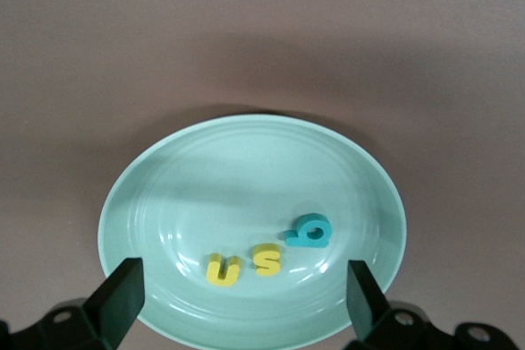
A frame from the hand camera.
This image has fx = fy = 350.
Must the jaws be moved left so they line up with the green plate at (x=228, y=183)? yep
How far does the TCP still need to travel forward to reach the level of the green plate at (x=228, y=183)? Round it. 7 cm ahead.
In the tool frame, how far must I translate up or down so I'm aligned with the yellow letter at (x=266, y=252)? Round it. Move the gripper 3 cm down.
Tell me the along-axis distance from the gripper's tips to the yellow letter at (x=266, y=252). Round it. About 8 cm, forward only.
